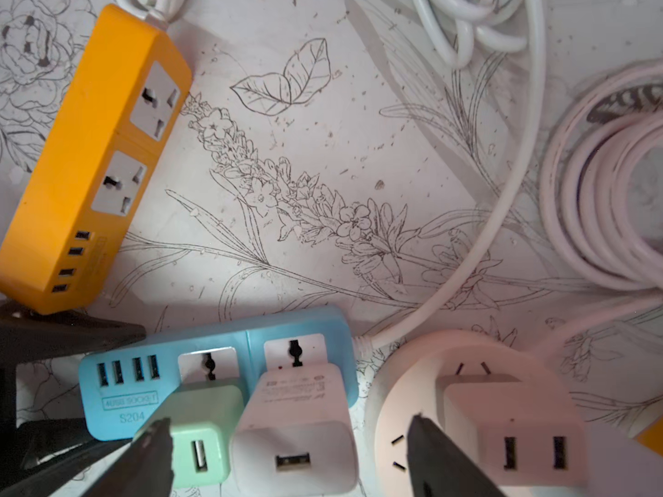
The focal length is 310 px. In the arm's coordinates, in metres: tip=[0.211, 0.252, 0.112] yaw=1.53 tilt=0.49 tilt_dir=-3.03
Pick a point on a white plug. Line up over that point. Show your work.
White plug: at (293, 446)
Spot straight below the gripper: (297, 398)
Offset right in the picture ≈ -0.001 m
Offset up in the picture ≈ -0.012 m
Picture right, in the arm's axes = (cos(yaw), sin(yaw)) = (cos(1.53), sin(1.53)) = (0.041, 0.999)
Picture up, in the arm's axes = (-sin(yaw), cos(yaw)) = (-0.999, 0.041)
Move = offset right × picture right + offset up × picture up = -0.001 × (0.041, 0.999) + (-0.012) × (-0.999, 0.041) = (0.012, -0.001) m
Target = tip + move = (0.211, 0.252) + (0.012, -0.001) = (0.223, 0.251) m
Length of the move = √(0.012² + (-0.001)²) = 0.012 m
Lined up before moving (within 0.02 m)? 0.012 < 0.02, so yes
